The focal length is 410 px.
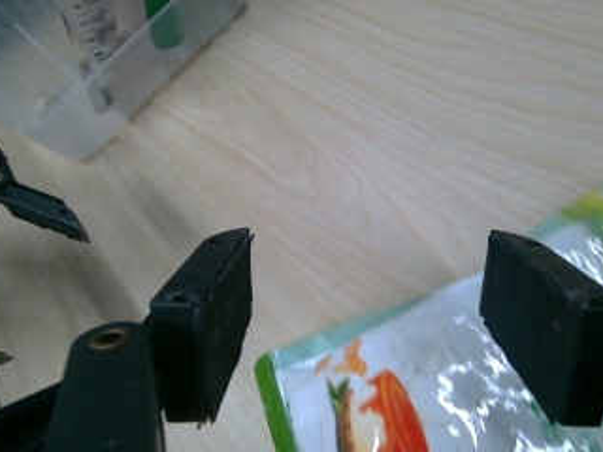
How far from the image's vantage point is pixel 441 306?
157 millimetres

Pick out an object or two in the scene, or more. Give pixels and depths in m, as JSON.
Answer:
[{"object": "pouch", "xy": [485, 375], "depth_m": 0.140}]

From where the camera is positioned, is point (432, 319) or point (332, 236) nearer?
point (432, 319)

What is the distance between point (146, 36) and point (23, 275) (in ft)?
0.678

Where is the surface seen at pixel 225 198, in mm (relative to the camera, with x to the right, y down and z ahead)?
(-51, -19, 283)

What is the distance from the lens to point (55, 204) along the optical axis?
0.725 feet

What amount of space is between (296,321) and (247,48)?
244 millimetres

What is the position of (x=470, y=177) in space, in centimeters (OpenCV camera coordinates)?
(9.3, -2.6, 22.0)

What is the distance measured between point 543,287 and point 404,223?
0.490ft

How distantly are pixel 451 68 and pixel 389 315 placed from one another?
172mm

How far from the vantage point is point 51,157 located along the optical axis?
0.383 m

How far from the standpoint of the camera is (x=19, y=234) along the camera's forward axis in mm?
350

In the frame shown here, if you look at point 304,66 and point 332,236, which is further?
point 304,66

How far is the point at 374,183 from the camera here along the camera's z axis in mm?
242

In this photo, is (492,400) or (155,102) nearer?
(492,400)

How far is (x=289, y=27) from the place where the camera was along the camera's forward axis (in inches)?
13.44

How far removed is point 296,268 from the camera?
0.778 ft

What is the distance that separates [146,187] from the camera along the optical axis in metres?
0.318
